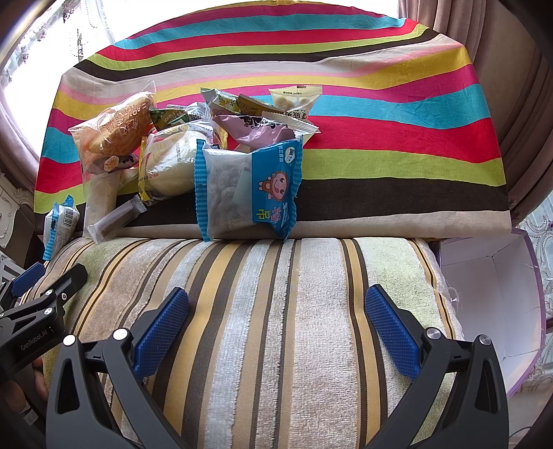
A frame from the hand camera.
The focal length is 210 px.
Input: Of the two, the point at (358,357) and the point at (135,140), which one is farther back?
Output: the point at (135,140)
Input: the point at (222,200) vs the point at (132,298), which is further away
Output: the point at (222,200)
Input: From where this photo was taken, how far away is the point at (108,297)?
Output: 0.104 metres
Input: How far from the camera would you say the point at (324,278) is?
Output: 0.116 metres
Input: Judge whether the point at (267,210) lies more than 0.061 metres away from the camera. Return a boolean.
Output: true
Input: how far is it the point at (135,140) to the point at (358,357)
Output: 0.275 metres
